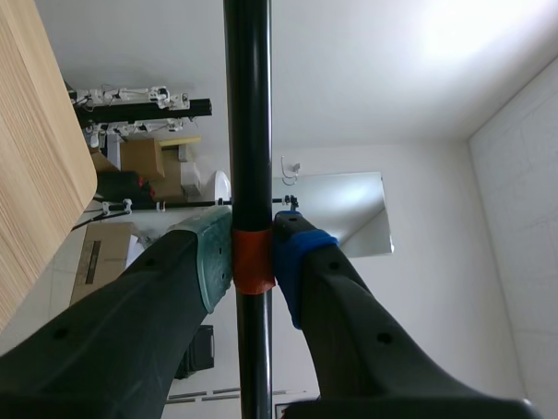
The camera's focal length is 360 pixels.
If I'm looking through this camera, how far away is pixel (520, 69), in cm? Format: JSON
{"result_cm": 187.0}
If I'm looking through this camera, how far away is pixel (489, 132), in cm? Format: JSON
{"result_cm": 238.4}
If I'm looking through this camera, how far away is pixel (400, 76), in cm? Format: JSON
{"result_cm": 190.4}
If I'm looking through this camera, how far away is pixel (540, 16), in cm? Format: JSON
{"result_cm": 152.7}
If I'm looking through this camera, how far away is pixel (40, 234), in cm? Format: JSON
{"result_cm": 45.6}
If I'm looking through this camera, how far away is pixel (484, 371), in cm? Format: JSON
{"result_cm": 228.9}
